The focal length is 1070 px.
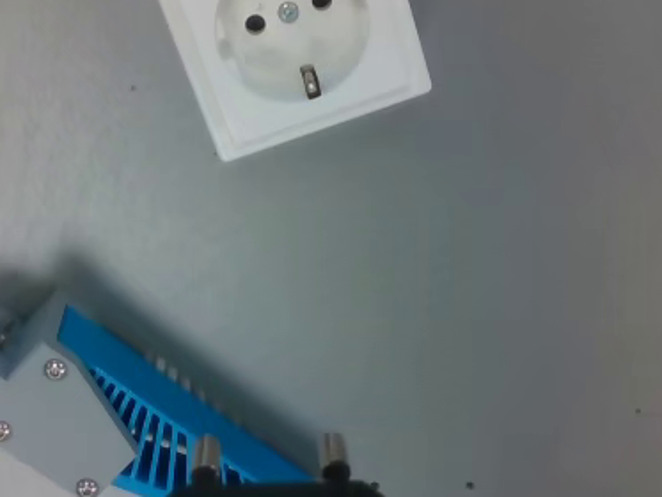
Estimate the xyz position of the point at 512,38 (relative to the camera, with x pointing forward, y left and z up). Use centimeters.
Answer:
(34.1, -5.5, 6.5)

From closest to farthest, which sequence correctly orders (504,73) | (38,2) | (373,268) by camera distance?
1. (38,2)
2. (504,73)
3. (373,268)

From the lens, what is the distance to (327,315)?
37.5cm

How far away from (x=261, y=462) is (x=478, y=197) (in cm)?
12.0

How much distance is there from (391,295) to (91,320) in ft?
0.344

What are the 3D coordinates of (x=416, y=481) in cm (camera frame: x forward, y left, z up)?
(40.8, -3.2, -8.9)

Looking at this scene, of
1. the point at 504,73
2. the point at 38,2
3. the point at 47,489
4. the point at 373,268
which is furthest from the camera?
the point at 47,489

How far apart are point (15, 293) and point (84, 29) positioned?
0.095 metres

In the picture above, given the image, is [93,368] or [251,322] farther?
[251,322]

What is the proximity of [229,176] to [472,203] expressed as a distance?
0.267 feet

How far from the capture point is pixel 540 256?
1.223 ft

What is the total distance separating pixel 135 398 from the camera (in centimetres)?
34.5

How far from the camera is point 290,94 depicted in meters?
0.294

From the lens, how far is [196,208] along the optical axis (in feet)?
1.164

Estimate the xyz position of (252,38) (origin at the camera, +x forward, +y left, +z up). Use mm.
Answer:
(299, 22, 58)

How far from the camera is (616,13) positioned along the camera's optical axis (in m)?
0.341

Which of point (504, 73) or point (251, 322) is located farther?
point (251, 322)

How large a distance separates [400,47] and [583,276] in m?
0.130

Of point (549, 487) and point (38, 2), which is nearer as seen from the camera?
point (38, 2)

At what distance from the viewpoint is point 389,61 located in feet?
0.943

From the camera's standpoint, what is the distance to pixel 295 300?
37.2cm

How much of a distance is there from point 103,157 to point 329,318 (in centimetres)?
9.6

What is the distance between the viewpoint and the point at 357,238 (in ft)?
1.195
